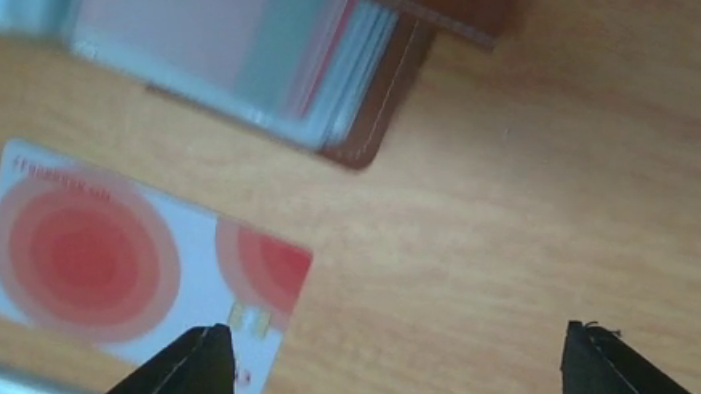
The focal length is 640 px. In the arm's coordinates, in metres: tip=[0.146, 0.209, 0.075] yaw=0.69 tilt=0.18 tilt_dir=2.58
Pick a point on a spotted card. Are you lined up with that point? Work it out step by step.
Spotted card: at (97, 258)
Spot straight below the gripper: (415, 195)
Gap right in the picture ~ -0.086 m
Gap up in the picture ~ -0.020 m
Picture right, in the arm's axes = (cos(yaw), sin(yaw)) = (cos(0.69), sin(0.69)) = (0.771, 0.637)
Picture up, in the arm's axes = (-sin(yaw), cos(yaw)) = (-0.637, 0.771)
Move = gap right * picture right + gap up * picture up = -0.086 * (0.771, 0.637) + (-0.020) * (-0.637, 0.771) = (-0.054, -0.070) m
Goal = tip + move = (0.146, 0.209) + (-0.054, -0.070) = (0.092, 0.139) m
Distance to move = sqrt((-0.054)**2 + (-0.070)**2) = 0.088 m
Lined up (within 0.02 m)? 0.088 >= 0.02, so no
